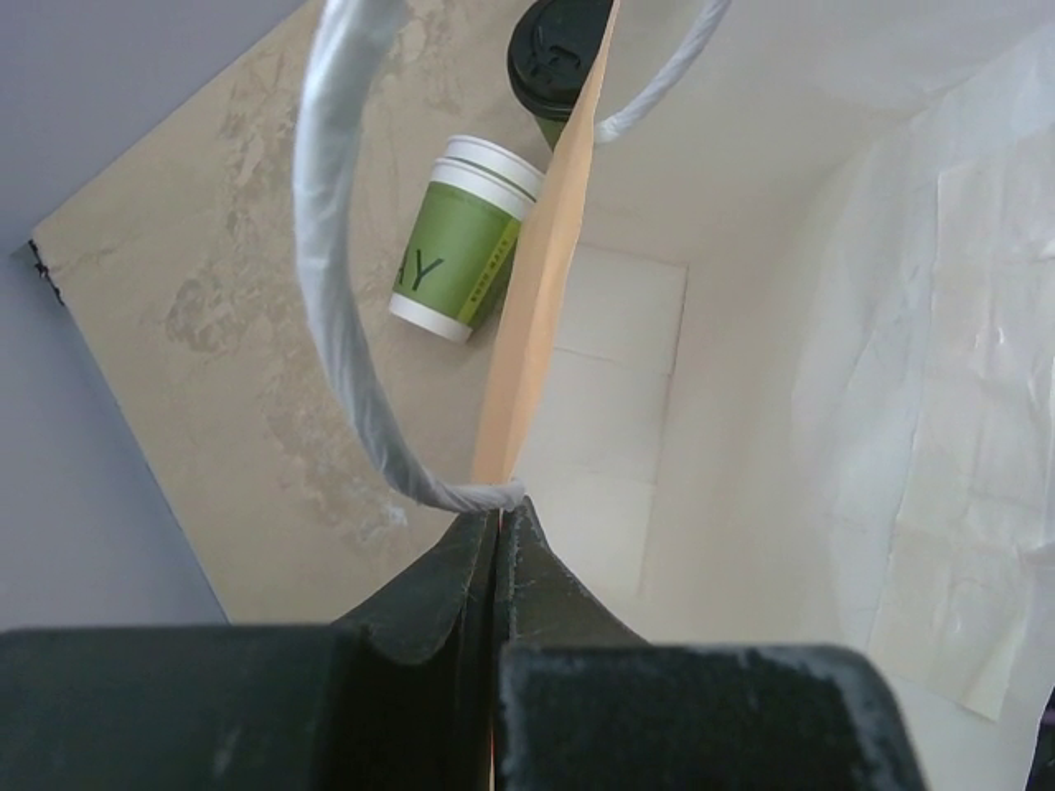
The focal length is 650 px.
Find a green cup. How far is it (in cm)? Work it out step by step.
Pixel: (457, 244)
Opposite edges: (433, 332), (498, 145)
Size in the image = √((498 − 433)² + (332 − 145)²) = 198 px
Physical size ≈ 13.1 cm
Depth = focal length × physical size ÷ size in the image = 650 × 13.1 ÷ 198 = 43.0 cm
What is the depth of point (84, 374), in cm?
56.7
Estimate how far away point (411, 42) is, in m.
0.561
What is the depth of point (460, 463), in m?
0.475
